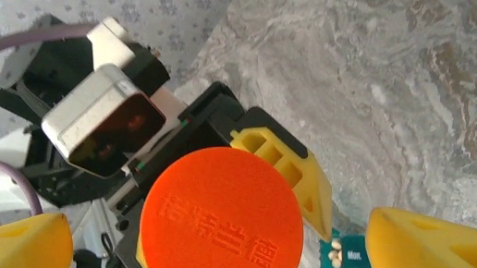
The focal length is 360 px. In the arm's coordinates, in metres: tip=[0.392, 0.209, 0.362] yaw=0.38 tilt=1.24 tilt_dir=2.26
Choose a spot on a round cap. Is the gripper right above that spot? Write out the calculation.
Round cap: at (223, 229)
Spot straight below the gripper: (263, 242)
Offset right in the picture ≈ -0.009 m
Offset up in the picture ≈ 0.005 m
Picture right, in the arm's axes = (cos(yaw), sin(yaw)) = (cos(0.38), sin(0.38)) = (0.929, 0.371)
Picture up, in the arm's axes = (-sin(yaw), cos(yaw)) = (-0.371, 0.929)
Move = offset right · picture right + offset up · picture up = -0.009 · (0.929, 0.371) + 0.005 · (-0.371, 0.929) = (-0.010, 0.001) m
Target = tip + move = (0.392, 0.209) + (-0.010, 0.001) = (0.382, 0.210) m
Length of the move = √((-0.010)² + 0.001²) = 0.010 m
Lined up (within 0.02 m)? 0.010 < 0.02, so yes
